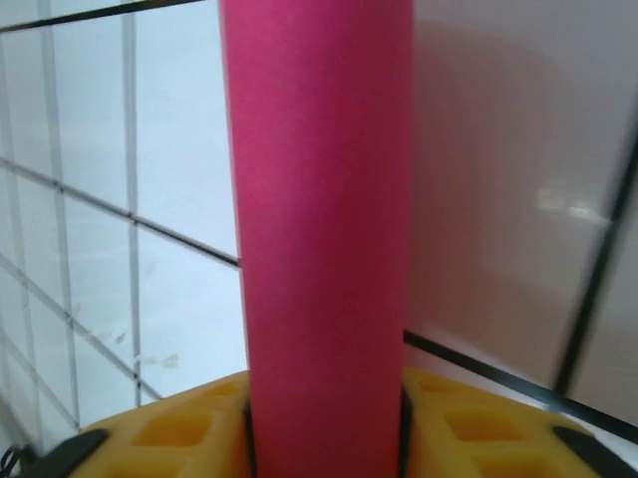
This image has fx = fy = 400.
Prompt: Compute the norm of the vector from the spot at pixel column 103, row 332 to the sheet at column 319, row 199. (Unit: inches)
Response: approx. 10.0 inches

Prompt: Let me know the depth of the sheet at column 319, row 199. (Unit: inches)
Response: approx. 2.3 inches

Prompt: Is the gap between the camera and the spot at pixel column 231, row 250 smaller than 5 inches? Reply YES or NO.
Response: NO

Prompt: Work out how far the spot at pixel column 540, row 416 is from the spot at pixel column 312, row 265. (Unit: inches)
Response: approx. 1.8 inches

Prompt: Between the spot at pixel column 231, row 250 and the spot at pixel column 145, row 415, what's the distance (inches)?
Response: approx. 3.8 inches

